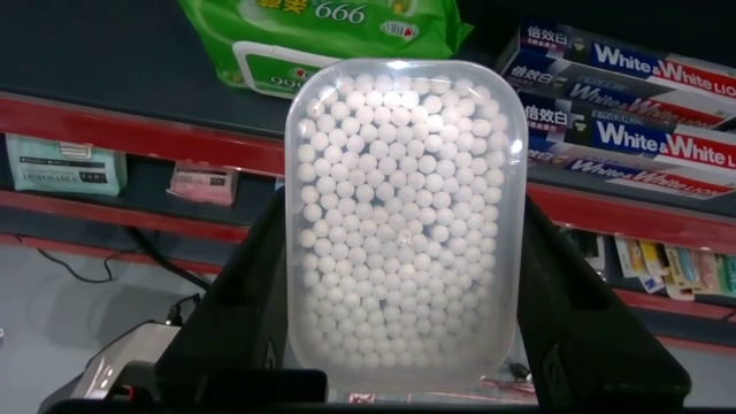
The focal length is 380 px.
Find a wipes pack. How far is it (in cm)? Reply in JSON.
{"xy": [322, 46], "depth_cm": 27.1}
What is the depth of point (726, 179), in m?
0.335
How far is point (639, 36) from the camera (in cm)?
35.1
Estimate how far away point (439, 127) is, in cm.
10.0
